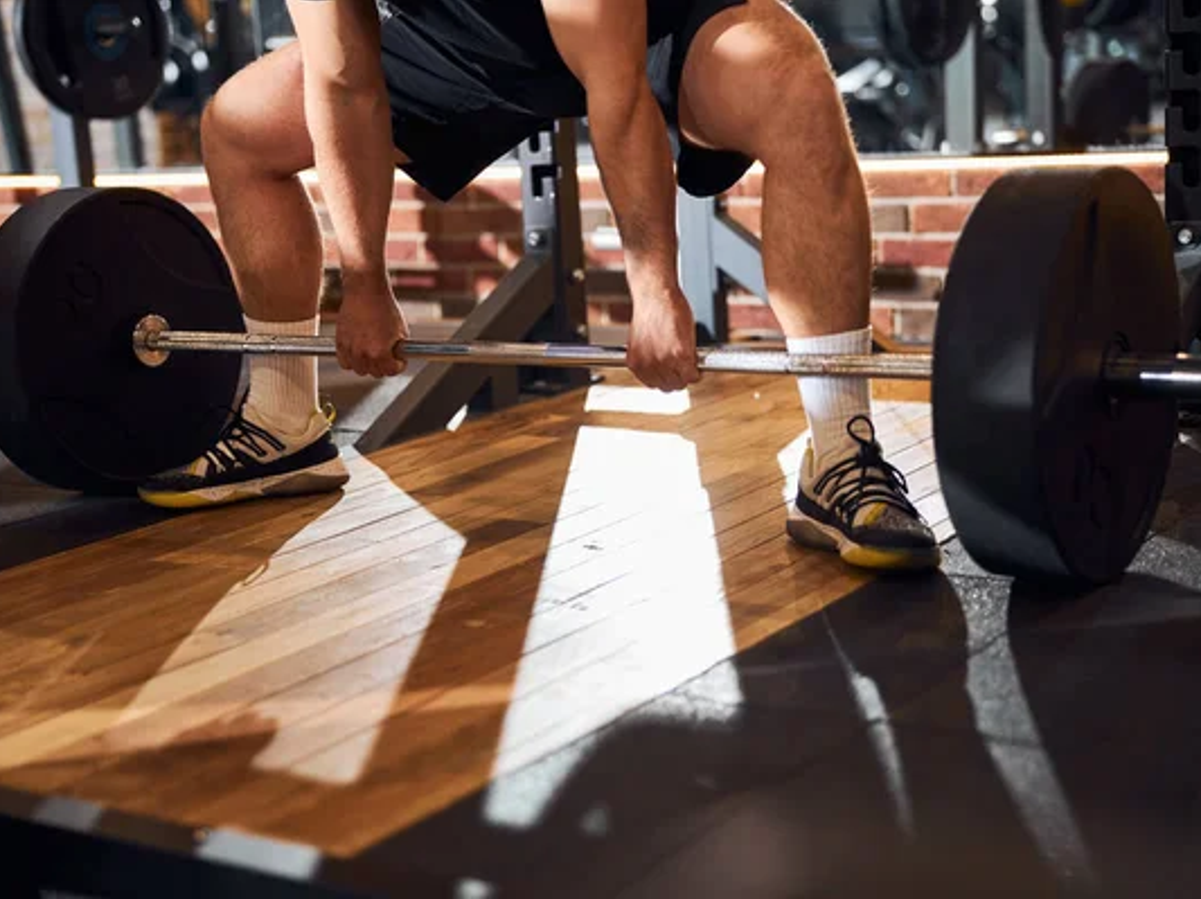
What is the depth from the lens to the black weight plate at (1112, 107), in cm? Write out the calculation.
Edges: (1107, 58), (1107, 145)
Actual size across the line of sight ≈ 27.6 cm
Size in pixels = 145 − 58 = 87 px
Focal length ≈ 1710 px
Depth = focal length × actual size / size in pixels = 1710 × 27.6 / 87 = 542.5 cm
